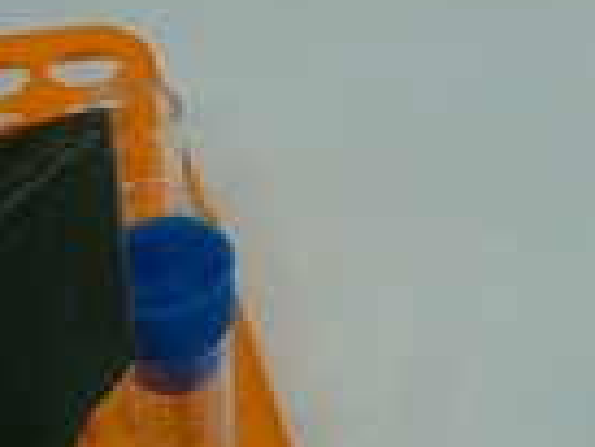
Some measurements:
the point at column 197, row 149 distance from viewpoint - 31.2 cm
the point at column 492, row 340–the point at column 423, row 314 distance - 2.1 cm
the point at column 340, row 249 distance to camera - 28.3 cm
less depth (the point at column 423, row 314 vs the point at column 249, row 427) - the point at column 249, row 427
the point at column 406, row 353 depth (from camera) - 25.6 cm
camera depth of the point at column 393, row 232 - 28.7 cm
